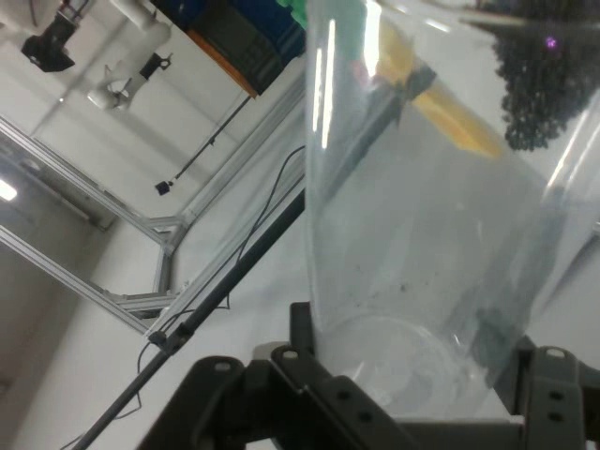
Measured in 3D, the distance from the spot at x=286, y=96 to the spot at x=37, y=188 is 1.55 m.
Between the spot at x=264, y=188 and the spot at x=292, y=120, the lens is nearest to the spot at x=264, y=188.
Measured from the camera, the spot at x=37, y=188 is 3.22 m away.
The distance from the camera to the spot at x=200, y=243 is 2.26 m.
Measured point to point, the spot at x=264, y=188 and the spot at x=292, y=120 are 0.52 m apart.
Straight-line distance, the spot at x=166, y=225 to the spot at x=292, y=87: 0.89 m.
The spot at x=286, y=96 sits 2.74 m from the camera.
